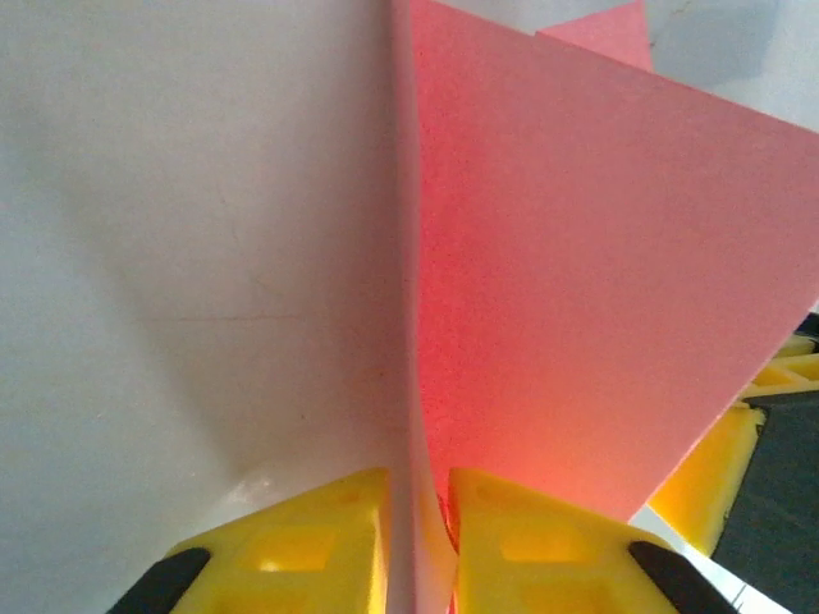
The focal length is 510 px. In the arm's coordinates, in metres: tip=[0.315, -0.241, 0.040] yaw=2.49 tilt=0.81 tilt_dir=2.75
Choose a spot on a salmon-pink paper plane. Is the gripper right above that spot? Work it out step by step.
Salmon-pink paper plane: at (576, 282)
Going straight down, the gripper lands at: (342, 448)
Gap right in the image ≈ 0.051 m
Gap up in the image ≈ 0.032 m
Image right, in the arm's axes = (cos(yaw), sin(yaw)) = (cos(2.49), sin(2.49)) = (-0.795, 0.606)
Image up, in the arm's axes = (-sin(yaw), cos(yaw)) = (-0.606, -0.795)
Move = gap right * image right + gap up * image up = 0.051 * (-0.795, 0.606) + 0.032 * (-0.606, -0.795) = (-0.060, 0.005) m
Goal = tip + move = (0.315, -0.241) + (-0.060, 0.005) = (0.255, -0.236) m
Length of the move = sqrt((-0.060)^2 + 0.005^2) = 0.060 m
Lined up (within 0.02 m)? 0.060 >= 0.02, so no
